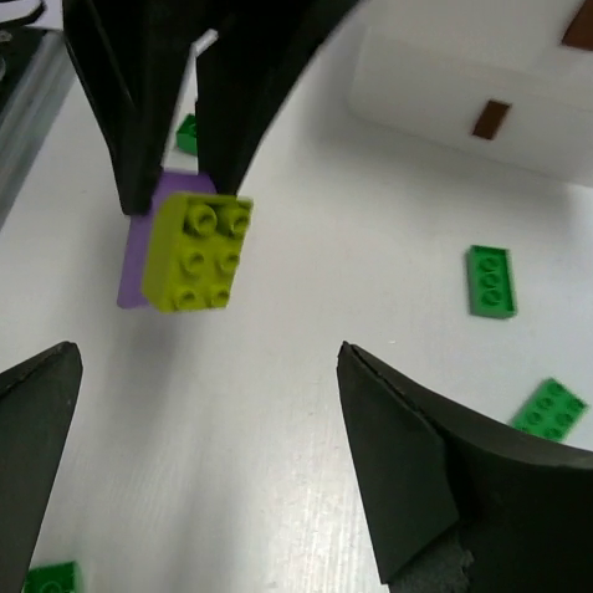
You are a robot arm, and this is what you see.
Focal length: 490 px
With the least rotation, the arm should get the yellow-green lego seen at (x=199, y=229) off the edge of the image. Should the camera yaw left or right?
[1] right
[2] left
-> 1
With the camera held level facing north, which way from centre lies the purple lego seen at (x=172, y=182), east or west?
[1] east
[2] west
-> 2
